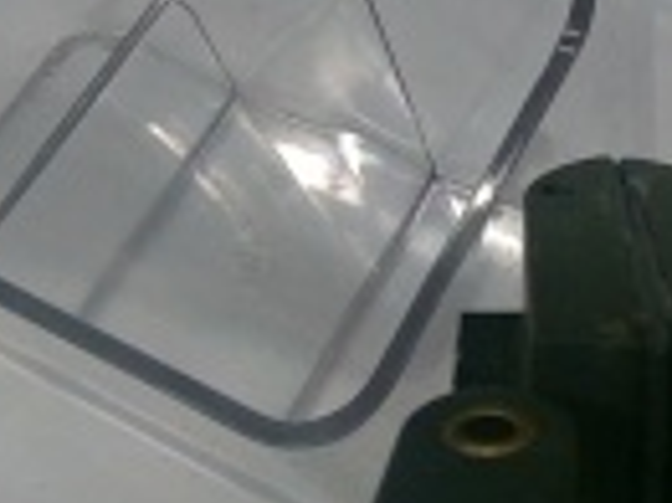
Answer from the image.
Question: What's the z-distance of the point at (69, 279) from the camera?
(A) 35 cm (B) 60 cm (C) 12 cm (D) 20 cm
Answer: D

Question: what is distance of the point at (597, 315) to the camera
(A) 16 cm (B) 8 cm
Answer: B

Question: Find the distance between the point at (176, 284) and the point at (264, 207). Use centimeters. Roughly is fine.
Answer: 2 cm

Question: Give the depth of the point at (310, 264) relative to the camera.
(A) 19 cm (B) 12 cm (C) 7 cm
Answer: A

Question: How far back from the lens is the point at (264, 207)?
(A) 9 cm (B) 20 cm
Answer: B

